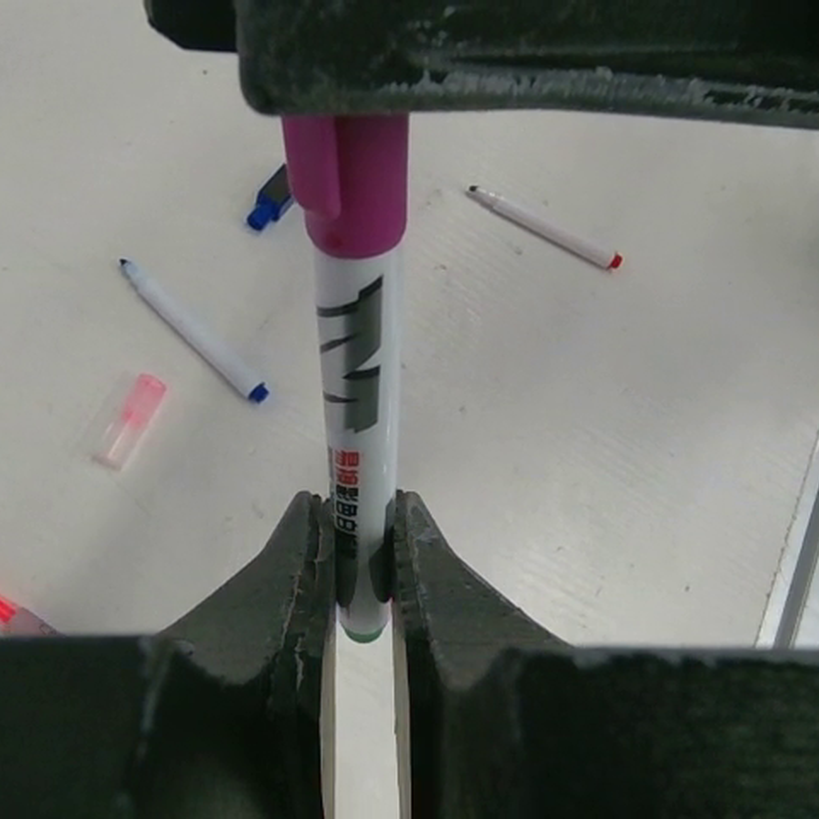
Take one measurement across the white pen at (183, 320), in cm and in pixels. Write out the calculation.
Physical size ≈ 8.7 cm
Endpoints: (122, 259), (264, 400)
Size in the image = √((264 - 122)² + (400 - 259)²) = 200 px
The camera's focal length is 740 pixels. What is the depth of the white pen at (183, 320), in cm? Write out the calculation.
Depth = focal length × physical size / size in the image = 740 × 8.7 / 200 = 32.2 cm
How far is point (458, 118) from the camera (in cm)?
39.2
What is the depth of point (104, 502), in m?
0.291
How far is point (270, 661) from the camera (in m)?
0.067
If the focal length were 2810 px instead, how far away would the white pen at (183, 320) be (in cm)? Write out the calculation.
Depth = focal length × physical size / size in the image = 2810 × 8.7 / 200 = 122.2 cm
